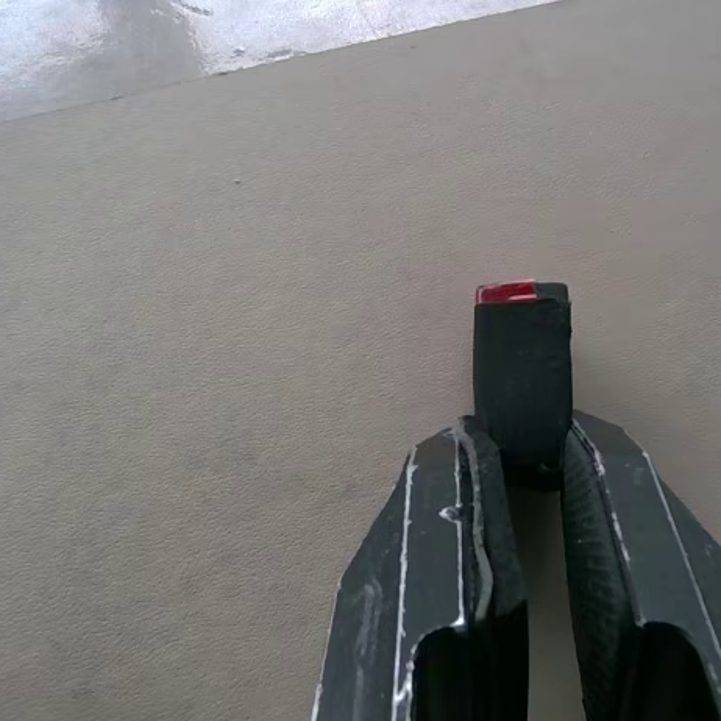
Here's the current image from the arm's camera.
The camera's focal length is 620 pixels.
Prompt: Before I go further, how long is the dark marker? I need it in m.
Response: Judging from the image, the dark marker is about 0.032 m long.

Prompt: Estimate the dark marker's real width, not how big it looks in the image. I need it in m.
Response: Measured across, the dark marker comes to 0.015 m.

